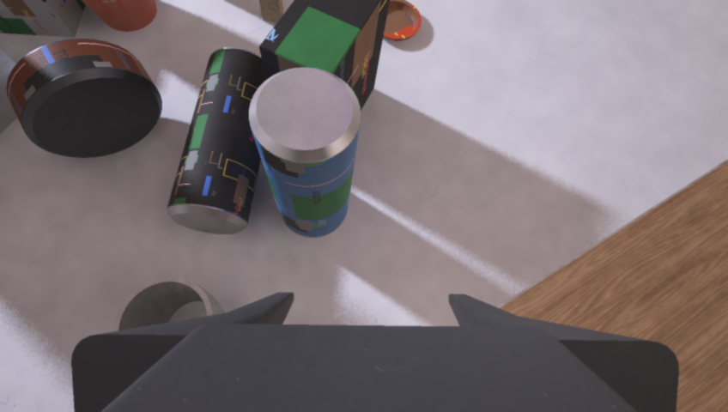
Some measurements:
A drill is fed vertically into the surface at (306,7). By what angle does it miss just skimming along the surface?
90°
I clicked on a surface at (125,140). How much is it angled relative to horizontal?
90°
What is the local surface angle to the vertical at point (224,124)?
80°
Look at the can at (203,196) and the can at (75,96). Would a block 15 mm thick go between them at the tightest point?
Yes
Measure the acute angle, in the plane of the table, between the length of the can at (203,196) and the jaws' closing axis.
86°
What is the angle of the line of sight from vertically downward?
21°
